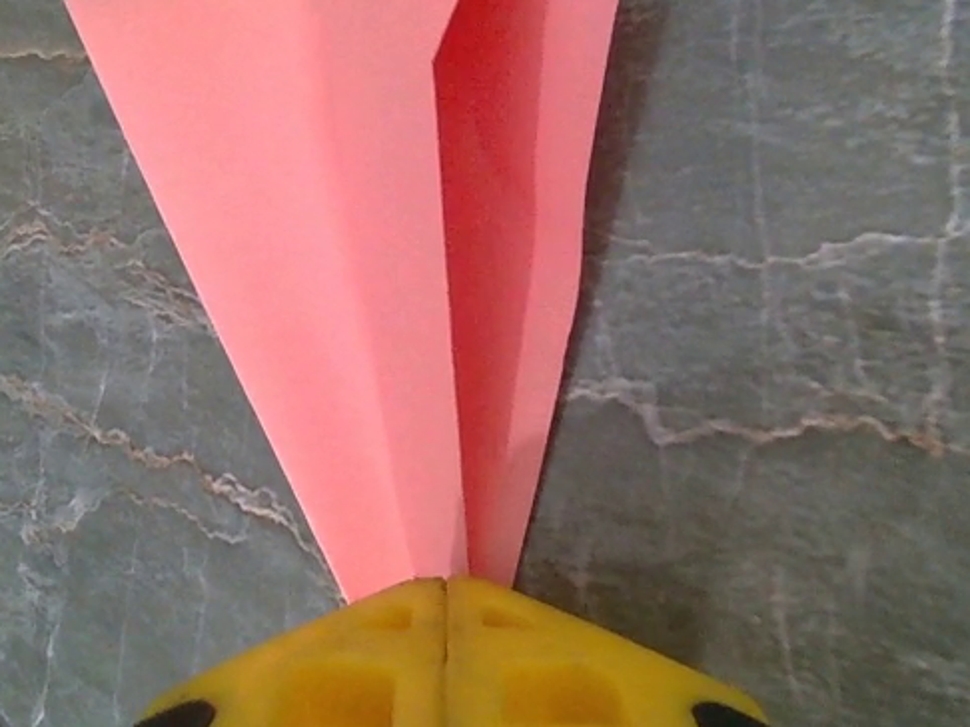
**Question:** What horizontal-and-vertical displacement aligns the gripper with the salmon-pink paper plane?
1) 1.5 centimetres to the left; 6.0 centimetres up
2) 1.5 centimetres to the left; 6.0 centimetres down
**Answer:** 1

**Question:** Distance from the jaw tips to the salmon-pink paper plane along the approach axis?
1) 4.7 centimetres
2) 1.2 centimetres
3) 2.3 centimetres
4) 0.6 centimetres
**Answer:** 1

